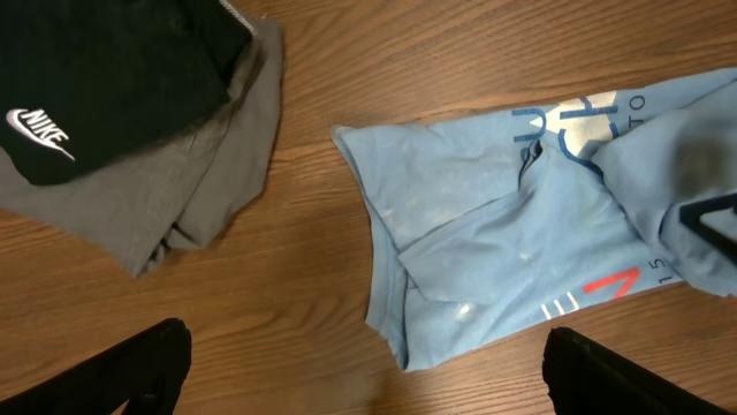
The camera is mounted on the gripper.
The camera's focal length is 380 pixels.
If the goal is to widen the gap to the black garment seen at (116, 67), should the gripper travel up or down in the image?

down

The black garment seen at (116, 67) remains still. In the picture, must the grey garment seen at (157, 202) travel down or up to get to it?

up

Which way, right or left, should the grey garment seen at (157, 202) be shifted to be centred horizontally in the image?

right

